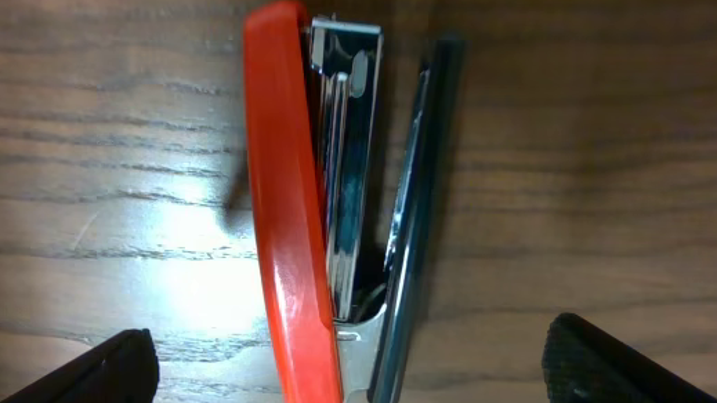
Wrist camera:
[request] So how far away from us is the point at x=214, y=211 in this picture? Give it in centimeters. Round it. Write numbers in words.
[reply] Eleven centimetres.
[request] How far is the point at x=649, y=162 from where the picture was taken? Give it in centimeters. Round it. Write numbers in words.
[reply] Eleven centimetres.
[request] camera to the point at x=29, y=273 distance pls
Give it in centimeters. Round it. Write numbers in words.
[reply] Twelve centimetres.
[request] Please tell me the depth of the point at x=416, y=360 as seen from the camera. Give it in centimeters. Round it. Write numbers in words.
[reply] Thirteen centimetres.
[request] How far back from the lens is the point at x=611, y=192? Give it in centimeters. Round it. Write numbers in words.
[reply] Eleven centimetres.
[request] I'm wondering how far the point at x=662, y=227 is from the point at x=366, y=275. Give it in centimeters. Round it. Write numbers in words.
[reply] Seven centimetres.
